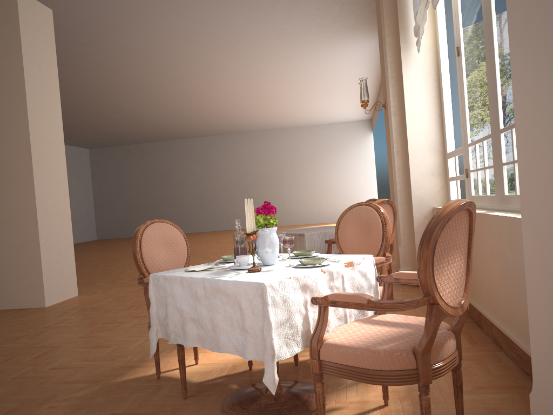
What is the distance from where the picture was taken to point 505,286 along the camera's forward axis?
266 centimetres

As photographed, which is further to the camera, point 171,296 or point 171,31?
point 171,31

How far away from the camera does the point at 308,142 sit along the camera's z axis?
19.5 metres

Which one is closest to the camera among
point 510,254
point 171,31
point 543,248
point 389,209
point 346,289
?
point 543,248

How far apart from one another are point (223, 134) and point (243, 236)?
59.7 feet

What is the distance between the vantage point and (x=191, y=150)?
2031 centimetres

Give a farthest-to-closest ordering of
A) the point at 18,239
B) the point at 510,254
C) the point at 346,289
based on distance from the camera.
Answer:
1. the point at 18,239
2. the point at 510,254
3. the point at 346,289

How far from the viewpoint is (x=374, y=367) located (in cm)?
167

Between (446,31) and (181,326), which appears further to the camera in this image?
(446,31)

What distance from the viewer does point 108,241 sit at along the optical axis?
62.6 feet

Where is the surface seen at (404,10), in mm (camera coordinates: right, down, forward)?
(1282, -2026, 4788)

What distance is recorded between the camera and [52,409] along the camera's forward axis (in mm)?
2475

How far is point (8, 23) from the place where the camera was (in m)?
5.41

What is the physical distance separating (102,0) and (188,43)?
220 cm

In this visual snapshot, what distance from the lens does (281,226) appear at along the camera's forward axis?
1946 centimetres

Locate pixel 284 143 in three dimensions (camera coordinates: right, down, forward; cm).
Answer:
(32, -287, 1970)

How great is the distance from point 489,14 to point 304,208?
16.7m

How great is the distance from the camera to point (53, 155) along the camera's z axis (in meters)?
5.81

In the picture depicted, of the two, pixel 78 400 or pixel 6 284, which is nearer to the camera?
pixel 78 400

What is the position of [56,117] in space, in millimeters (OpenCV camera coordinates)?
(-2726, -1189, 5946)

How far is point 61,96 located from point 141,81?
227 centimetres

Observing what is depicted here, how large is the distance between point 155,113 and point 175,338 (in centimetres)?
1335

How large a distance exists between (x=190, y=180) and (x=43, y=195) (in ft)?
48.7
